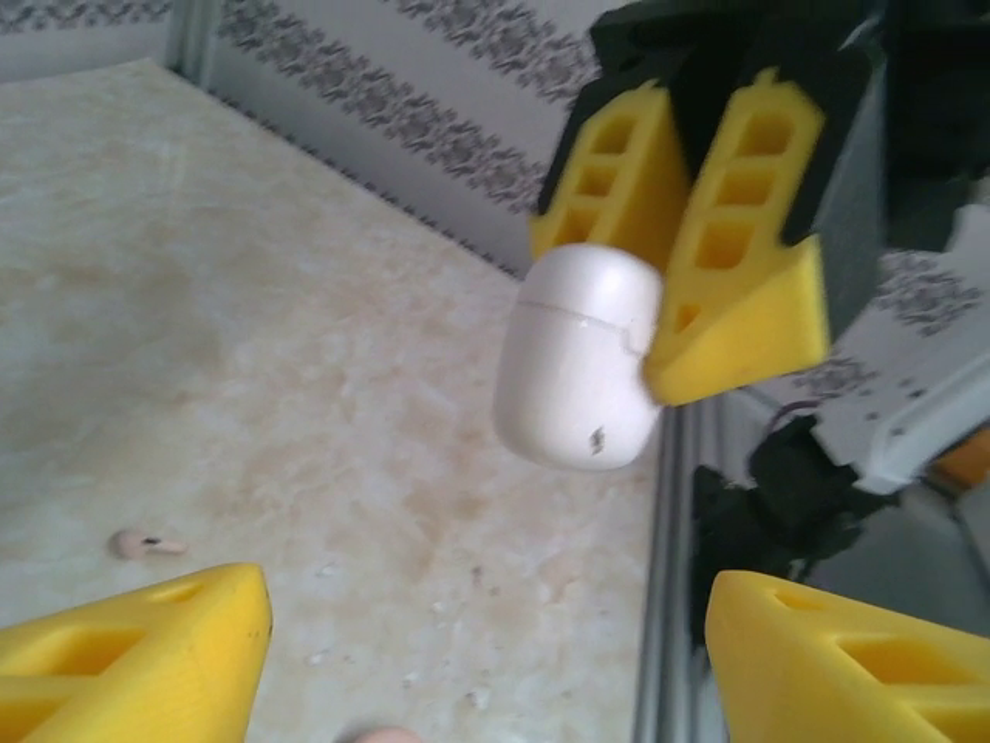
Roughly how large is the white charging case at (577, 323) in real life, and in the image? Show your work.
Real span ≈ 4.3 cm
Edge pixels: (576, 468), (579, 245)
Span in the image = √((579 - 576)² + (468 - 245)²) = 223 px
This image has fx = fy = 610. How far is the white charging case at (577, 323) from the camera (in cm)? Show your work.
Distance = focal length · real span / span in the image = 610 · 4.3 / 223 = 11.8 cm
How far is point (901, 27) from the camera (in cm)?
12.4
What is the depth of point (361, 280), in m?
0.581
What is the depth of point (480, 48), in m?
0.662
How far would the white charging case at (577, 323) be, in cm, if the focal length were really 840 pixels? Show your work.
Distance = focal length · real span / span in the image = 840 · 4.3 / 223 = 16.2 cm
